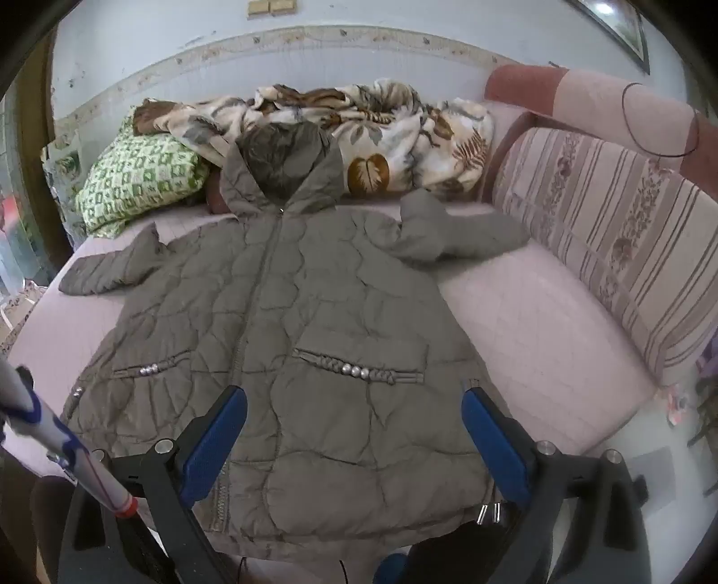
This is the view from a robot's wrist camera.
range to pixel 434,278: 0.46 meters.
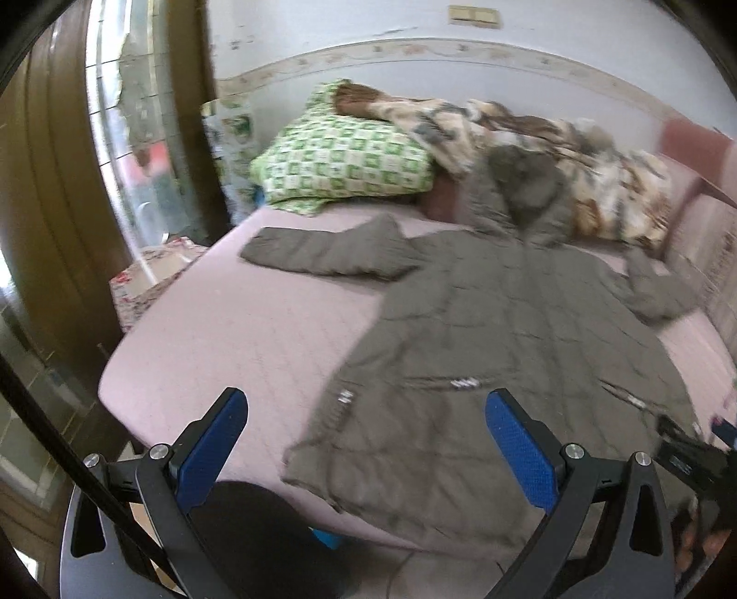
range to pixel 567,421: 0.25 meters.
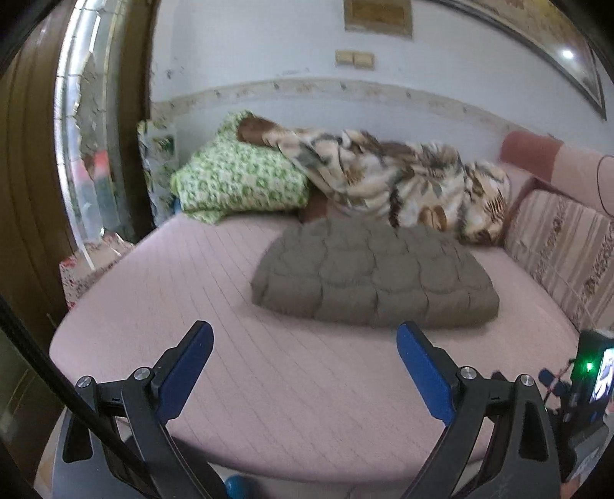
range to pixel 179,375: 0.07 meters.
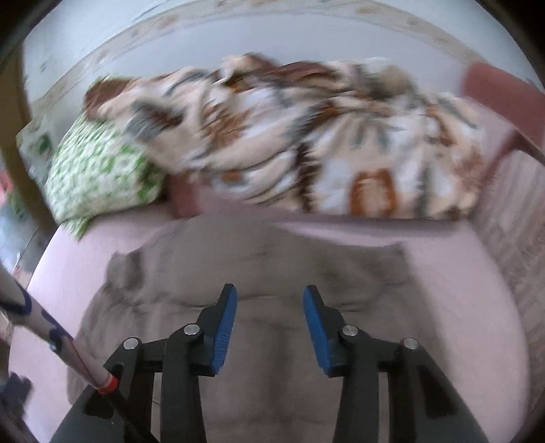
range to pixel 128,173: 0.32 meters.
